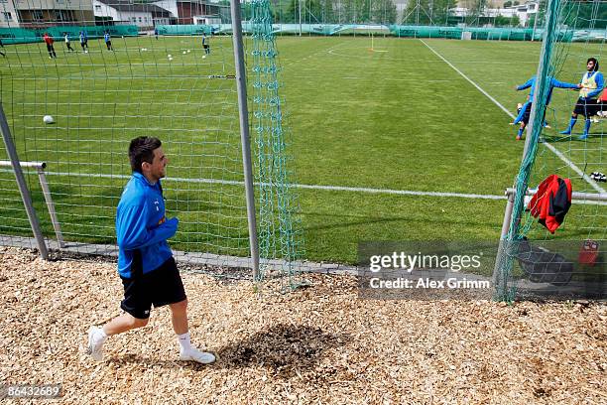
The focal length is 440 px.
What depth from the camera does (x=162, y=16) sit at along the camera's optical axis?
4.98 m

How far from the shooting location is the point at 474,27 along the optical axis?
58.3 metres

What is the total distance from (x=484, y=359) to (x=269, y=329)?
1.99m

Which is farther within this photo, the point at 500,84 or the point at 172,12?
the point at 500,84

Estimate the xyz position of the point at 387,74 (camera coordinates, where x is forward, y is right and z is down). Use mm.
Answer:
(22594, 4324, -6576)

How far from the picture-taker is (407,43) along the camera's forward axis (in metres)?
47.2

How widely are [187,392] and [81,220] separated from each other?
4.07m

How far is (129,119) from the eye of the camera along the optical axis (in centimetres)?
1271

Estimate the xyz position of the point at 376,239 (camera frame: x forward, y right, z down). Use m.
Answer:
(6.00, 1.00, 0.51)

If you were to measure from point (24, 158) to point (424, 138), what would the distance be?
9342 millimetres

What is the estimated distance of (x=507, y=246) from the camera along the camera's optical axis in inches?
180

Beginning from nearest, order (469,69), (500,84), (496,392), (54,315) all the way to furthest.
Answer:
(496,392)
(54,315)
(500,84)
(469,69)

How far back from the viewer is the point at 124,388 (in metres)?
3.64

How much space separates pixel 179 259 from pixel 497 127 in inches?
398

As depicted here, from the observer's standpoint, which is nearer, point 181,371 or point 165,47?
point 181,371

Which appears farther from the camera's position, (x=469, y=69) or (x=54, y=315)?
(x=469, y=69)

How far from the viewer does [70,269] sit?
5.41 m

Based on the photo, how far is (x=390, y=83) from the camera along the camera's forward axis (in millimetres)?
19797

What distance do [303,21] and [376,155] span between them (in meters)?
55.5

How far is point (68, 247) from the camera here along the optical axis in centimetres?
588

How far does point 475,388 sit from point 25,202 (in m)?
5.35

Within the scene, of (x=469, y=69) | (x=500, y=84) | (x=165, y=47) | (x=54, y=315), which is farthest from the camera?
(x=469, y=69)

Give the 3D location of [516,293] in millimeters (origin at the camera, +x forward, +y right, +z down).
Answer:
(4766, 2315, 988)
